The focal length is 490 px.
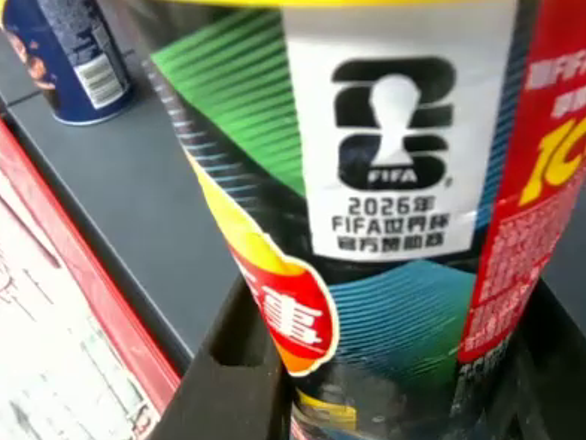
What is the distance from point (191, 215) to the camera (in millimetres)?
318

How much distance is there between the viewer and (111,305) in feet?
0.96

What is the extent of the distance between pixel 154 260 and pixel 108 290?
0.099 feet

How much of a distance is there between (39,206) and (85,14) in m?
0.14

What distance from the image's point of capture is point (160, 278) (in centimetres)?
28.7

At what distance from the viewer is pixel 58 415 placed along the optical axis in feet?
4.08

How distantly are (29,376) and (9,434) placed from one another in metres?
0.14

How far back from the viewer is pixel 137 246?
306 millimetres

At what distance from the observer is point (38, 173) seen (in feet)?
1.20

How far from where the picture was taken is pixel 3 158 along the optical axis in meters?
0.42

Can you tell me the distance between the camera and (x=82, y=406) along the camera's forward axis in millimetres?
1241

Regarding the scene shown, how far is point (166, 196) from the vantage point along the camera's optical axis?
13.09 inches

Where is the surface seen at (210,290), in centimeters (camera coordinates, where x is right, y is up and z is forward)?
(-4.4, -3.9, 27.7)

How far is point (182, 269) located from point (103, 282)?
0.154 feet

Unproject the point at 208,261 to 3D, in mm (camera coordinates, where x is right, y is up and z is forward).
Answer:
(-48, -25, 291)

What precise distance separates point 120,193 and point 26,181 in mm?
87

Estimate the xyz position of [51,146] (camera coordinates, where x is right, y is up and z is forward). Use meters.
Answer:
(-0.177, 0.054, 0.384)
